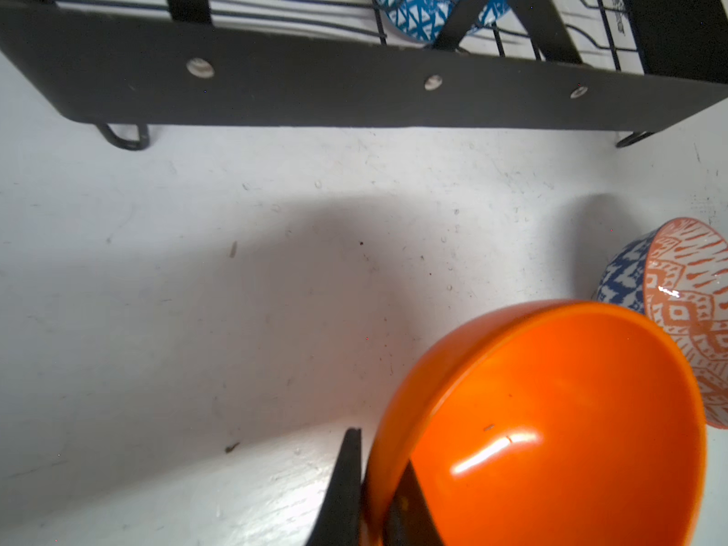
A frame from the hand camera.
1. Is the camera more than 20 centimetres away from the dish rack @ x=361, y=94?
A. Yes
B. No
B
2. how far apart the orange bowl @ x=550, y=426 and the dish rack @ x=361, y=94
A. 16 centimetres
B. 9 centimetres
A
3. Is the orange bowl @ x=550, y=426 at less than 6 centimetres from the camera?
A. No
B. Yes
A
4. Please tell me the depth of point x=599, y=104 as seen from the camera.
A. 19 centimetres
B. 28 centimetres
A
